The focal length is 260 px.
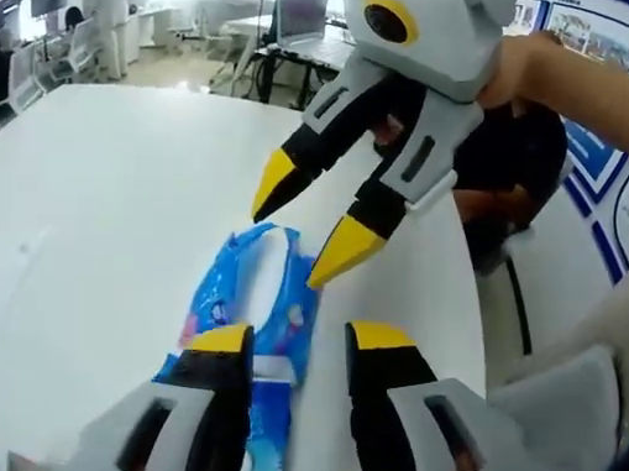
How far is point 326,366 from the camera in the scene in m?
0.218

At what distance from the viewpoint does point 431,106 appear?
0.110 meters

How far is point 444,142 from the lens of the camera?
109 mm

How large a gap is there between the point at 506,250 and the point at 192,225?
2.967 ft

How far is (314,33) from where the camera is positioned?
0.592 meters

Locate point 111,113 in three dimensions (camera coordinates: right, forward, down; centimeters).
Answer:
(-43.0, 38.4, -24.9)

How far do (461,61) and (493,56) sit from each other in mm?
20

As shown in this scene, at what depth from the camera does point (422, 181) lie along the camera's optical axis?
0.381 ft

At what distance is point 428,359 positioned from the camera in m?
0.238

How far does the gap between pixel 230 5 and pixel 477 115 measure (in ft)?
14.699

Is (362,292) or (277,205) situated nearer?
(277,205)

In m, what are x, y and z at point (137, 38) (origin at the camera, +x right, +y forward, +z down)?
(-2.482, 2.237, -2.701)

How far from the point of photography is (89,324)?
0.173 metres

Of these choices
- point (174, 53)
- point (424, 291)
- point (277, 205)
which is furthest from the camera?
point (174, 53)

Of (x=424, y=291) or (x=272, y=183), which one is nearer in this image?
(x=272, y=183)

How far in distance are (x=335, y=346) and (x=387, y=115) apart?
0.200 meters

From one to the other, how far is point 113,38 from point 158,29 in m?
1.415

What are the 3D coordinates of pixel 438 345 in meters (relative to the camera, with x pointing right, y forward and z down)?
(0.137, 0.249, 0.125)

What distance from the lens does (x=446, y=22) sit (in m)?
0.065

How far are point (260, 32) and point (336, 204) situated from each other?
183.5 centimetres

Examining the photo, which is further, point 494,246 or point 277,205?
point 494,246

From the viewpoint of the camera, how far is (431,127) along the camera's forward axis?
0.112 m

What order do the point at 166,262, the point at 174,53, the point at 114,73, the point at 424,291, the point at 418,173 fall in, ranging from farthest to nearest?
1. the point at 174,53
2. the point at 114,73
3. the point at 424,291
4. the point at 166,262
5. the point at 418,173
